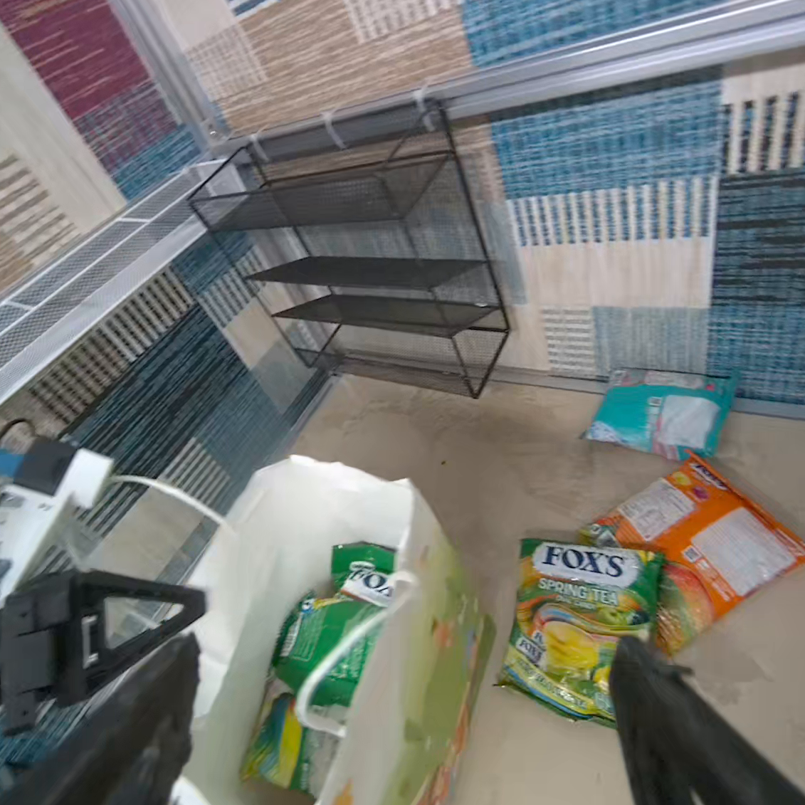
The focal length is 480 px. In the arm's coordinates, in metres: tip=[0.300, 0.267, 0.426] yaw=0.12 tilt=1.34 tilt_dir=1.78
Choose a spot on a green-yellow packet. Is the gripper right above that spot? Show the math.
Green-yellow packet: pixel (579, 625)
Where the gripper would land: below the image
Gap right in the image ≈ 0.028 m
Gap up in the image ≈ 0.171 m
Image right, in the arm's axes = (cos(yaw), sin(yaw)) = (cos(0.12), sin(0.12)) = (0.993, 0.120)
Image up, in the arm's axes = (-sin(yaw), cos(yaw)) = (-0.120, 0.993)
Move = gap right · image right + gap up · image up = 0.028 · (0.993, 0.120) + 0.171 · (-0.120, 0.993) = (0.007, 0.173) m
Goal = tip + move = (0.300, 0.267) + (0.007, 0.173) = (0.307, 0.440) m
Distance to move = √(0.007² + 0.173²) = 0.173 m
Lined up (within 0.02 m)? 0.173 ≥ 0.02, so no
